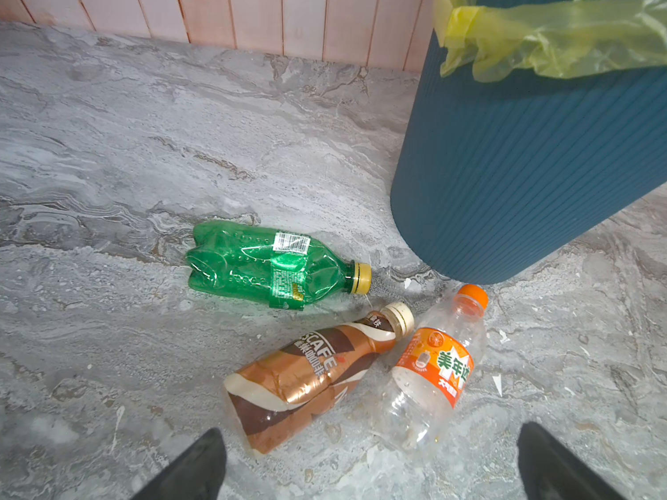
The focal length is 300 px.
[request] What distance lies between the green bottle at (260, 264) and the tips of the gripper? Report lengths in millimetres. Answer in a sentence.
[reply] From the end effector fingertips to the green bottle at (260, 264) it is 199mm.
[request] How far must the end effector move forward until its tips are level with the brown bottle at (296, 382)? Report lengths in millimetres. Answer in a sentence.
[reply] The approach depth from the fingertips to the brown bottle at (296, 382) is about 91mm.
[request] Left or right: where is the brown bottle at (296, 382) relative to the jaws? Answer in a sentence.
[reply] The side of the gripper that the brown bottle at (296, 382) is on is the left.
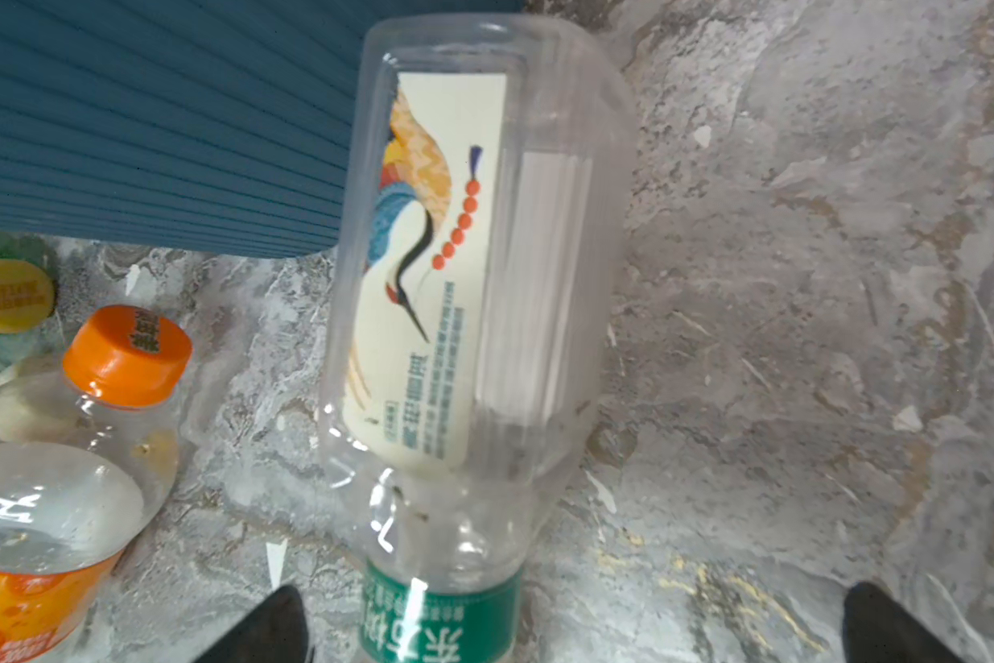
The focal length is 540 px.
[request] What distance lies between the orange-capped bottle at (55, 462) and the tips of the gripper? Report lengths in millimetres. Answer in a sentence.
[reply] From the end effector fingertips to the orange-capped bottle at (55, 462) it is 167mm.
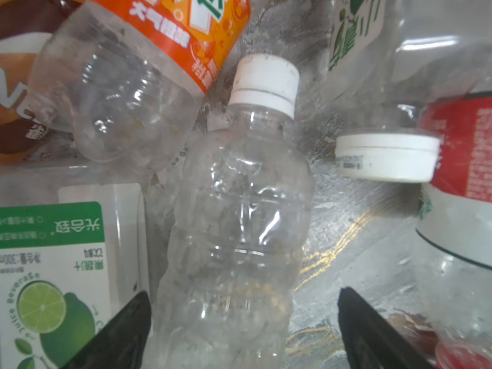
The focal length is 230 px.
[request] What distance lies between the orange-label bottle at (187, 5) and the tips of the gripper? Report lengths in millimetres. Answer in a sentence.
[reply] From the end effector fingertips to the orange-label bottle at (187, 5) it is 110mm.
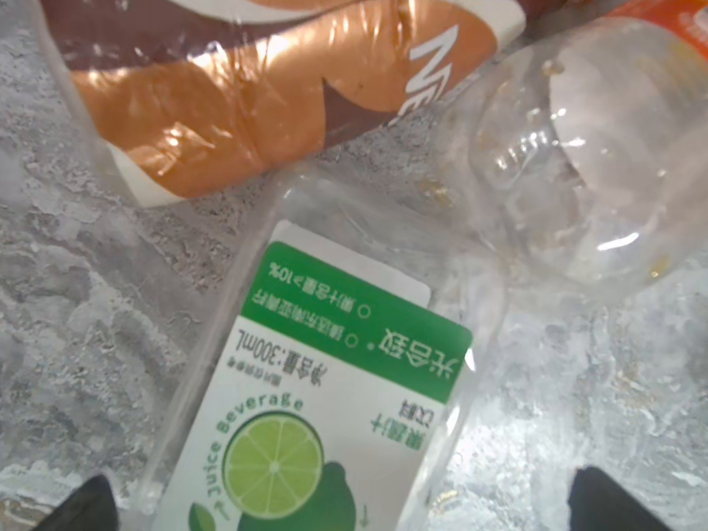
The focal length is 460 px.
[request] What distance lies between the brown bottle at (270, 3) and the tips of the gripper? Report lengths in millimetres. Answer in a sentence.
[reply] From the end effector fingertips to the brown bottle at (270, 3) it is 91mm.
